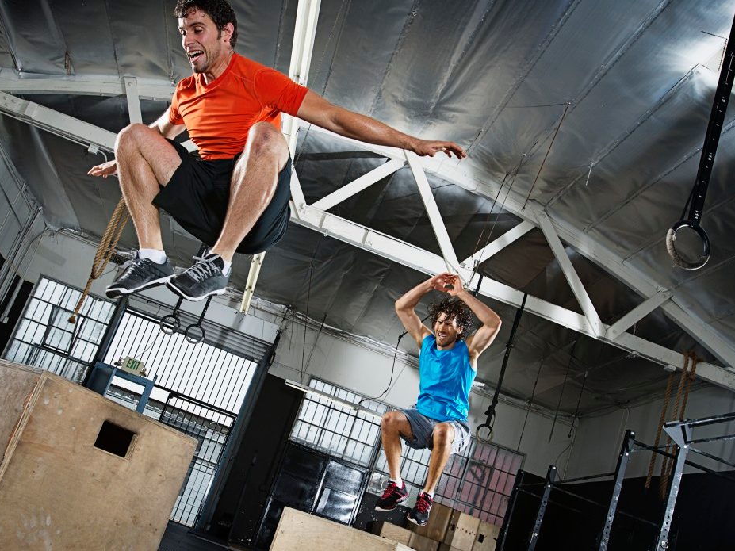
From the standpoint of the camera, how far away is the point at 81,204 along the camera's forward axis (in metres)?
8.86

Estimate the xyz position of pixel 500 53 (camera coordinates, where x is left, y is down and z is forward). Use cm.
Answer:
(-95, -158, 490)

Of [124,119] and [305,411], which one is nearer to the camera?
[124,119]

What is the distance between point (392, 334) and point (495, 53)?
19.4 feet

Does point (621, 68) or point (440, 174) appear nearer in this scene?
point (621, 68)

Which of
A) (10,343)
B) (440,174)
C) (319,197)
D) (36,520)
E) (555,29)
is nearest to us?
(36,520)

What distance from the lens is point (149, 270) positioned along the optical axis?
1.96 metres

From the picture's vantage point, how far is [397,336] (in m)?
10.2

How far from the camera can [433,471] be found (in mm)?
3743

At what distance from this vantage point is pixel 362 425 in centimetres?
1049

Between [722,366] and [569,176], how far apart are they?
2.88 m

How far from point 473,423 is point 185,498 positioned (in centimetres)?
450

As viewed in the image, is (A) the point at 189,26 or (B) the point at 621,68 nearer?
(A) the point at 189,26

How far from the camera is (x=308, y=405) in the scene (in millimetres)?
10242

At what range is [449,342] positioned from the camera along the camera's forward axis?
3.78 metres

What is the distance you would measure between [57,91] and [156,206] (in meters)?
4.77

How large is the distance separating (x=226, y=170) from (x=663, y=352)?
5990 mm

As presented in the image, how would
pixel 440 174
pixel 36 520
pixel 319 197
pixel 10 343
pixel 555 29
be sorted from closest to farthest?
pixel 36 520
pixel 555 29
pixel 440 174
pixel 319 197
pixel 10 343

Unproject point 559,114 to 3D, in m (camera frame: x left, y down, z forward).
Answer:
(-1.48, -1.25, 5.34)

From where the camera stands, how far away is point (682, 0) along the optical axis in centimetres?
415

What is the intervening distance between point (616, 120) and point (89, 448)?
14.8 ft

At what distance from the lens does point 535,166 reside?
20.2 feet

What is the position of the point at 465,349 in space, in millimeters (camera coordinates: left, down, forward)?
(-531, 403, 3747)
